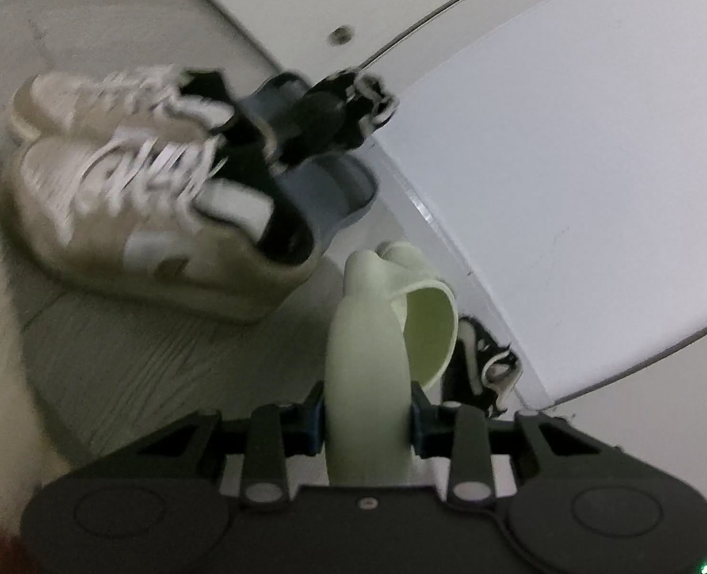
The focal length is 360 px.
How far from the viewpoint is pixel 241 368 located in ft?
0.880

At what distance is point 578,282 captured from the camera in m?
0.586

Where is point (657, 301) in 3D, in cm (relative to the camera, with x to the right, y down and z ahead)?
(62.2, 2.3, 53.6)

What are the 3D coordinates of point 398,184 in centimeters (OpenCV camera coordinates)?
(7.5, -17.4, 58.7)

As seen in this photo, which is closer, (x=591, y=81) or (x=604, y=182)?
(x=591, y=81)

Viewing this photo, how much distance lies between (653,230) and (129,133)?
2.482 ft

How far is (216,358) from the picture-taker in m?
0.256

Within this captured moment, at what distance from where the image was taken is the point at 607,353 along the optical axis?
0.631 m

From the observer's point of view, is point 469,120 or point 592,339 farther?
point 592,339

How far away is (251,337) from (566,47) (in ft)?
1.985

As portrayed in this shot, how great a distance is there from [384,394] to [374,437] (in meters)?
0.015

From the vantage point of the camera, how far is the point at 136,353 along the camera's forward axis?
20.7cm

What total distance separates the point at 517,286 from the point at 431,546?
0.662m

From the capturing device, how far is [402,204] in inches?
23.76

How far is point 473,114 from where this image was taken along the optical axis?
0.509m

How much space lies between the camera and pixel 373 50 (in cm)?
49.5
